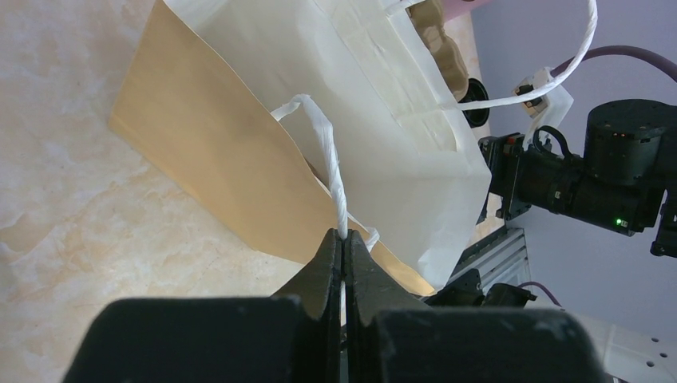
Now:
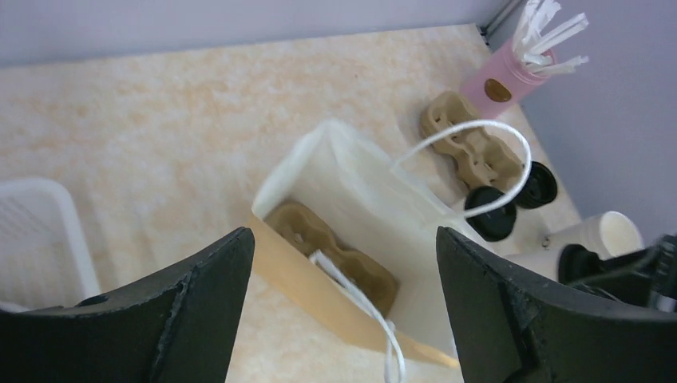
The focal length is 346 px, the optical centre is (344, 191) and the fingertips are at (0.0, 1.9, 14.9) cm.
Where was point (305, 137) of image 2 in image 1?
out of view
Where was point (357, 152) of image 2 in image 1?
out of view
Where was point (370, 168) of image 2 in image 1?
[355, 10]
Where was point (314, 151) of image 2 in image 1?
out of view
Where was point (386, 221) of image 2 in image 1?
[347, 101]
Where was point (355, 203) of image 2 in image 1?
[308, 66]
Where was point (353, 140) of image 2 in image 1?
out of view
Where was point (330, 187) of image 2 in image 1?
[273, 36]
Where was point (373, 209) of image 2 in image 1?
[331, 79]
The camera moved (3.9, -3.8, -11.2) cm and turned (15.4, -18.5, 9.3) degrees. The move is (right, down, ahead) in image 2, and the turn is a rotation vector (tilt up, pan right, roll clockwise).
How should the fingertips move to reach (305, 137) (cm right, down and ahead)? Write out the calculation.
Same point in image 1: out of view, so can't triangulate
Depth by eye ≈ 31.8 cm
Right of the camera = (x - centre x) · depth / focal length = (305 - 344) · 31.8 / 346 = -3.6 cm
Down from the camera = (y - centre y) · depth / focal length = (137 - 191) · 31.8 / 346 = -5.0 cm
Offset = (right, down, depth) - fingertips = (-3.6, -5.0, 31.8) - (0.0, 1.9, 14.9) = (-3.6, -6.9, 16.9) cm
Between the fingers? no
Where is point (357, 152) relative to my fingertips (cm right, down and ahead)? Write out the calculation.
Same point in image 1: out of view, so can't triangulate
Depth by eye ≈ 33.6 cm
Right of the camera = (x - centre x) · depth / focal length = (357 - 344) · 33.6 / 346 = 1.3 cm
Down from the camera = (y - centre y) · depth / focal length = (152 - 191) · 33.6 / 346 = -3.8 cm
Offset = (right, down, depth) - fingertips = (1.3, -3.8, 33.6) - (0.0, 1.9, 14.9) = (1.3, -5.7, 18.7) cm
Between the fingers? no
